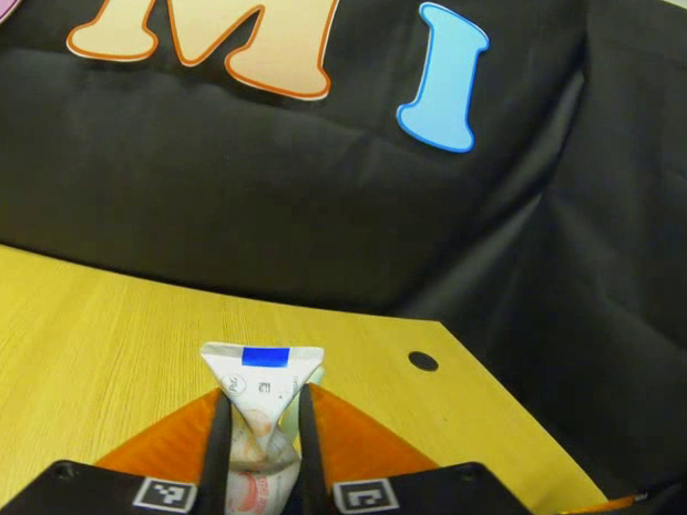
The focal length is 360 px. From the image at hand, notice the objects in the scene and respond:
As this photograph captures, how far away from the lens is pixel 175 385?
29.8cm

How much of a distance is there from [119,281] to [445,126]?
1.835ft

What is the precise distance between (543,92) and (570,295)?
462 millimetres

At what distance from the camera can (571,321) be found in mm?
602

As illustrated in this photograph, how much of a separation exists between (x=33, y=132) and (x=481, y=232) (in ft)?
2.50

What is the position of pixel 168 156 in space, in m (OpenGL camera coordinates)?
(-0.216, 0.144, -0.389)

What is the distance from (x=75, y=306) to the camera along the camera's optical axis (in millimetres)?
331

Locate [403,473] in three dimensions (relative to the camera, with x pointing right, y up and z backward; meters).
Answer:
(0.020, -0.069, -0.082)

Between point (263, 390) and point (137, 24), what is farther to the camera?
point (137, 24)

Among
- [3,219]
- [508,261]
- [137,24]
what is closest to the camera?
[137,24]

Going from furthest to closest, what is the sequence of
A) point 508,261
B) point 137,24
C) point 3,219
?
1. point 508,261
2. point 3,219
3. point 137,24

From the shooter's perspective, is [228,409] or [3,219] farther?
[3,219]

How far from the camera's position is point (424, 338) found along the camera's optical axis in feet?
1.94

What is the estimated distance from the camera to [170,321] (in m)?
0.39

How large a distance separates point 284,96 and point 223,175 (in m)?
0.14

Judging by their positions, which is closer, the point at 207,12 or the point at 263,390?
the point at 263,390

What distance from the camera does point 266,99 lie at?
0.40m

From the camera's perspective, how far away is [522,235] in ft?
2.34

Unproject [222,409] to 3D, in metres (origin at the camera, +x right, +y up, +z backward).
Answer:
(-0.043, -0.066, -0.117)

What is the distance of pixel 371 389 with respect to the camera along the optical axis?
1.341 ft

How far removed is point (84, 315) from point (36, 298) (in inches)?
2.84

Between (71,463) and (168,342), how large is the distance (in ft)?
1.08

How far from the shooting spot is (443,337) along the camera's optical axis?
2.031 feet
